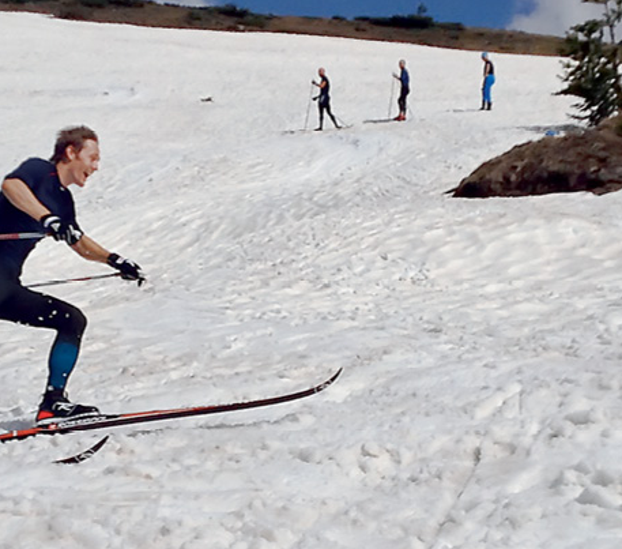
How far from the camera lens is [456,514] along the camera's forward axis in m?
4.42

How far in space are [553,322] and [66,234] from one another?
16.0ft

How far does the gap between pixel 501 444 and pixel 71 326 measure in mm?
2957

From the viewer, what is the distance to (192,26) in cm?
5598

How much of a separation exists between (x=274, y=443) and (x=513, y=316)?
4046mm

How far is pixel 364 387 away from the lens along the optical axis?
22.3ft

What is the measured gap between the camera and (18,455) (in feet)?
17.4

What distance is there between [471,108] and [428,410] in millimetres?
23593

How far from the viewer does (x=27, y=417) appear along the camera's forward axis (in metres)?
6.56

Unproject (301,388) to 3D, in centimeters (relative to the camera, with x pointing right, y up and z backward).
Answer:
(-8, -92, -697)

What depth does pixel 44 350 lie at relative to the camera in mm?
9104

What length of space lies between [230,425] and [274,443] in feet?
1.57

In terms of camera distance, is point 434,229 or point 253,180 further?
point 253,180

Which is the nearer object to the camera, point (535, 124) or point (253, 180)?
point (253, 180)

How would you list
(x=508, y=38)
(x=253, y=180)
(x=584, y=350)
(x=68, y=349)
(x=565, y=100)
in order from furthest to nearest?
(x=508, y=38) > (x=565, y=100) > (x=253, y=180) > (x=584, y=350) > (x=68, y=349)

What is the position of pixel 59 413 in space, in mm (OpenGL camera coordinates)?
(-1704, -939, -5786)

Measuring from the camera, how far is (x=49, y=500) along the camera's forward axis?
454 centimetres

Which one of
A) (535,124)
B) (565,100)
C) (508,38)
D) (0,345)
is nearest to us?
(0,345)

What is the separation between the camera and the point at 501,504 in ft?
14.7

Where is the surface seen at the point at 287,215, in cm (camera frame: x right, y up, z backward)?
(-40, 100, -1491)

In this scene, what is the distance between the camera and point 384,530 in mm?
4287

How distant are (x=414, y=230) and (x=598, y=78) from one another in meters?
10.3

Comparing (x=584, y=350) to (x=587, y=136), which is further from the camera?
(x=587, y=136)
